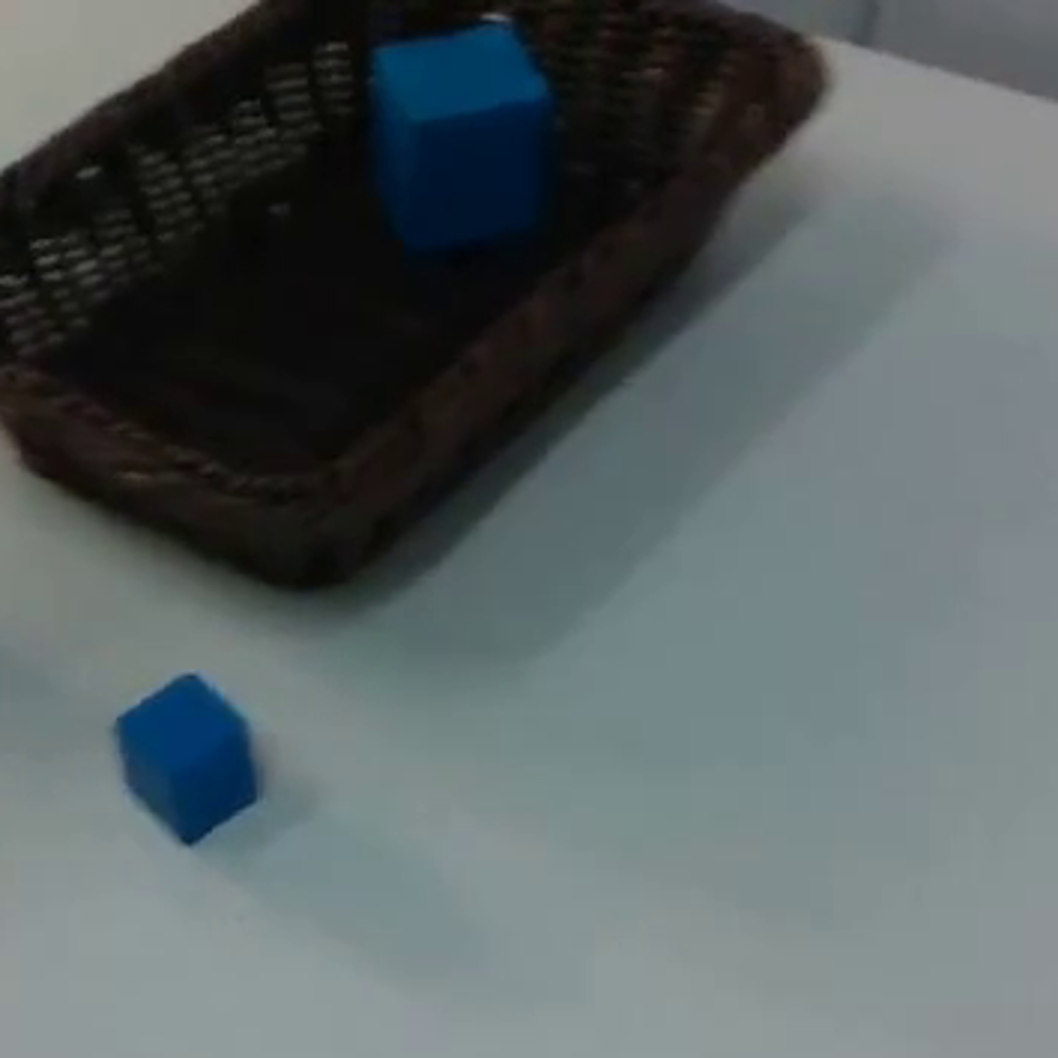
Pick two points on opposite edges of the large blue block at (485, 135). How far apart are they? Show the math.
True span ≈ 6.0 cm
Edge pixels: (375, 135), (551, 135)
Apparent span = 551 - 375 = 176 px
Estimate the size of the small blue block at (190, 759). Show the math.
True span ≈ 4.0 cm
Edge pixels: (149, 698), (229, 817)
Apparent span = √((229 - 149)² + (817 - 698)²) = 143 px
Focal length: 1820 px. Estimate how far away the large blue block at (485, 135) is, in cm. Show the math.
Distance from the camera = focal length · true span / apparent span = 1820 · 6.0 / 176 = 62.0 cm
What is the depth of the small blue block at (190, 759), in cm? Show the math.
Distance from the camera = focal length · true span / apparent span = 1820 · 4.0 / 143 = 50.9 cm
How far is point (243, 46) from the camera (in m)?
0.642
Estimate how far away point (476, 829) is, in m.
0.497
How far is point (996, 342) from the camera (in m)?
0.618
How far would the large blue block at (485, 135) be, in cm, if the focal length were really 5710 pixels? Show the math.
Distance from the camera = focal length · true span / apparent span = 5710 · 6.0 / 176 = 194.7 cm
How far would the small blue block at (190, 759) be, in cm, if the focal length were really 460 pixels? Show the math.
Distance from the camera = focal length · true span / apparent span = 460 · 4.0 / 143 = 12.9 cm
